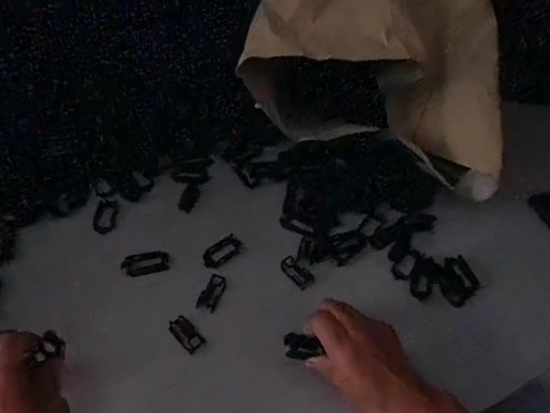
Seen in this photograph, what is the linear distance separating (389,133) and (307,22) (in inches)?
6.84

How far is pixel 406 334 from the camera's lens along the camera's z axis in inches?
18.31

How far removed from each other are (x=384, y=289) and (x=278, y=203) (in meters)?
0.171

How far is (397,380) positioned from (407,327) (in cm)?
11.5

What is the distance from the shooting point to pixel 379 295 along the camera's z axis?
48.6cm

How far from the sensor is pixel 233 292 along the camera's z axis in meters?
0.473

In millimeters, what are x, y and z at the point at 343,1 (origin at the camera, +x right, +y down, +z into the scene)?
(85, -254, 538)

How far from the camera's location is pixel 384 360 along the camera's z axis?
1.218 ft

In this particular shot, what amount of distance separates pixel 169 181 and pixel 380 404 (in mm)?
371

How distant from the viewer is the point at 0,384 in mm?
297

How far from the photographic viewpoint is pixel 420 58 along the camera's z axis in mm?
541

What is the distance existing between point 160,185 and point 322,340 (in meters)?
0.304

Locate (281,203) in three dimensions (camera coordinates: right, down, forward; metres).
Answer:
(0.009, -0.004, 0.563)

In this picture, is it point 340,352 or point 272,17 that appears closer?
point 340,352

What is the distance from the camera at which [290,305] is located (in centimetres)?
46.7

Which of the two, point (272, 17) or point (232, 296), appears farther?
point (272, 17)

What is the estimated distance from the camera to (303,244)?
20.52 inches

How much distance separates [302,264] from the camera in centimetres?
50.4

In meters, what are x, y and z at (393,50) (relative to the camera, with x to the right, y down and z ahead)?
(0.145, -0.191, 0.527)

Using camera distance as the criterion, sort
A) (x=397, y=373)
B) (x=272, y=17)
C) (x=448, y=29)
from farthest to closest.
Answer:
(x=448, y=29) → (x=272, y=17) → (x=397, y=373)

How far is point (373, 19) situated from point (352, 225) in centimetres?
25.5

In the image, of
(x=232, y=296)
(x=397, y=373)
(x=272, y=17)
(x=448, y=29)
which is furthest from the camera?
(x=448, y=29)

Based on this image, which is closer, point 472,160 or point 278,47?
point 278,47
